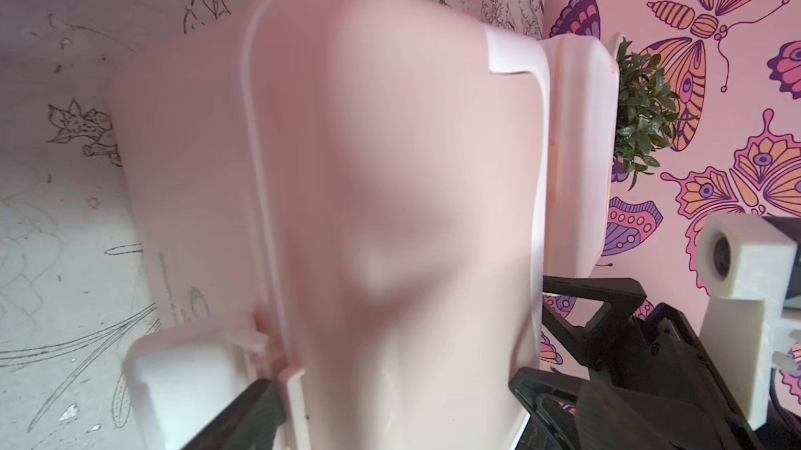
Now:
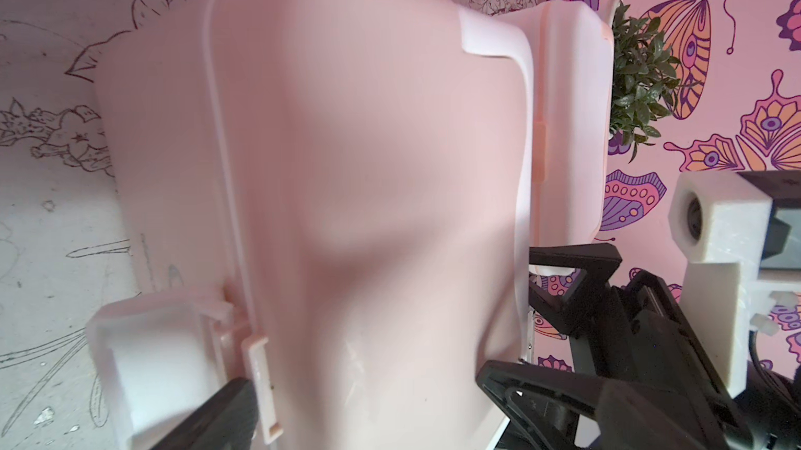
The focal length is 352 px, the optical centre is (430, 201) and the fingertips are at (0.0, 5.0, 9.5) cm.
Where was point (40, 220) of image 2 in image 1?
[84, 216]
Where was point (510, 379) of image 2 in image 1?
[542, 385]
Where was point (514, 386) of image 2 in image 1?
[546, 393]
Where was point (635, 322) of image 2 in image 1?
[653, 348]
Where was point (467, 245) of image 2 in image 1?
[492, 271]
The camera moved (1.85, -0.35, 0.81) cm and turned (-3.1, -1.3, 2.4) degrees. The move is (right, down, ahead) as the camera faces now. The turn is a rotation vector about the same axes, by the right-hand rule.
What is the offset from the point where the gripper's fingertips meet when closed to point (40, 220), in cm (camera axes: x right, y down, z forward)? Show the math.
Same point in image 1: (84, 216)
Lens distortion: small
Corrected for the turn = (84, 216) rotated by (3.1, 1.3, -2.4) degrees = (101, 211)
Disparity in x = 101 - 40 = 61 px
Pixels from centre = 101 - 430 = -329 px
Depth = (focal length * move right - pixels from centre * move ahead) / disparity = (352 * 1.85 - (-329) * 0.81) / 61 = (651.2 - (-266.49)) / 61 = 917.69 / 61 = 15.0 cm
Right of the camera = (x - centre x) * depth / focal length = (40 - 430) * 15.0 / 352 = -16.6 cm
Down from the camera = (y - centre y) * depth / focal length = (220 - 201) * 15.0 / 352 = 0.8 cm
Offset = (right, down, depth) - fingertips = (-16.6, 0.8, 15.0) - (0.0, 5.0, 9.5) = (-16.6, -4.2, 5.5) cm
Between the fingers? no
